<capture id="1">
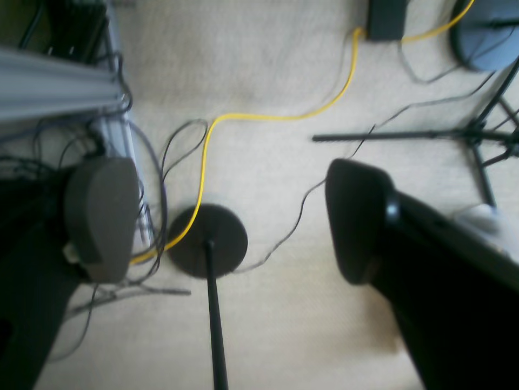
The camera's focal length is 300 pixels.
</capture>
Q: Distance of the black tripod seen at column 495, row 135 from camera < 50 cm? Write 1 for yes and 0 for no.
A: 0
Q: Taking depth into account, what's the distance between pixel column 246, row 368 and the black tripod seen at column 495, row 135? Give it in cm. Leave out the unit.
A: 102.5
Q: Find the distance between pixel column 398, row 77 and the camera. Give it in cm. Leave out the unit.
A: 79.7
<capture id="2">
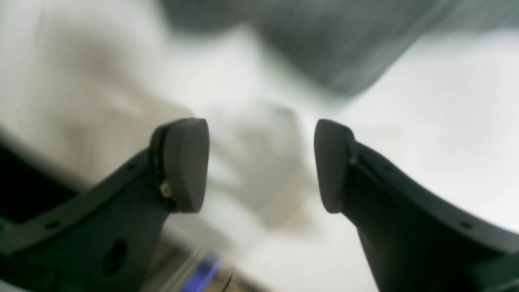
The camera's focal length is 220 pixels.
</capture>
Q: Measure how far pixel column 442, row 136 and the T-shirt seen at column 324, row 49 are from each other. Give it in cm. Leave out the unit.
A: 8.7
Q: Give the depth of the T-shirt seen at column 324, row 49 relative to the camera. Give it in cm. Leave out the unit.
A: 13.2
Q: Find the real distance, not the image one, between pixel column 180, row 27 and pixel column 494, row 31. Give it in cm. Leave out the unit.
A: 17.2
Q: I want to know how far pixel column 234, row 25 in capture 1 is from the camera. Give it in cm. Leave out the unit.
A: 67.0
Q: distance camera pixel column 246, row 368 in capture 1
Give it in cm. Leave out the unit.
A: 102.8
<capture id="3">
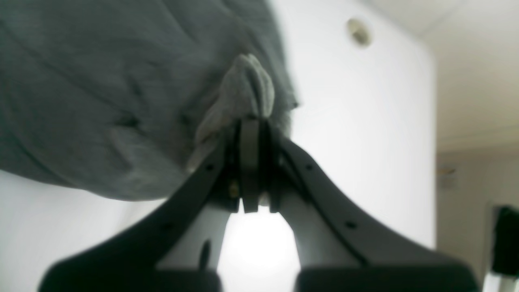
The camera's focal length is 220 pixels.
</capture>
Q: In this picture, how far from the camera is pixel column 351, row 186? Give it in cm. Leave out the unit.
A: 37.1
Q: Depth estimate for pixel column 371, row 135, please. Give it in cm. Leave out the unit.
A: 41.0
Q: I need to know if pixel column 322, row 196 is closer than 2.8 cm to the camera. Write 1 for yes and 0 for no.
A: 0
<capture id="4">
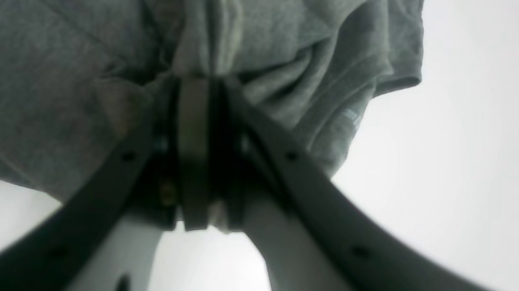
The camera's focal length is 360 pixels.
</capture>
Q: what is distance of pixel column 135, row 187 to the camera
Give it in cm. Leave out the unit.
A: 7.5
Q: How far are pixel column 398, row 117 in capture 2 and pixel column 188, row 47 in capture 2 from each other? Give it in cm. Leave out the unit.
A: 13.9
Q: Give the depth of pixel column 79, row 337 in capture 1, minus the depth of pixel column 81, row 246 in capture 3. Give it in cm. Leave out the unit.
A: 62.7
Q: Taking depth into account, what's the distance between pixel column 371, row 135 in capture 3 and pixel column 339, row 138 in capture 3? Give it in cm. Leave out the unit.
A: 7.9
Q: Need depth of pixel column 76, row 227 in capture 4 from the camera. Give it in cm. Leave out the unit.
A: 6.1
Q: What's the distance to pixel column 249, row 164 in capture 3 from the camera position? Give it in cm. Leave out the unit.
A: 9.5
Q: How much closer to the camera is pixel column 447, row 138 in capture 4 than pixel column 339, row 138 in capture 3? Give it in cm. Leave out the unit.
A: 5.6
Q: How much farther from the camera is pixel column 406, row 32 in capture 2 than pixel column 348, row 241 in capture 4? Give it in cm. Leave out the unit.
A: 5.7
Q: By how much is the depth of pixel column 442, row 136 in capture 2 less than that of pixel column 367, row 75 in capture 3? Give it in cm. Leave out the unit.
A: 29.7
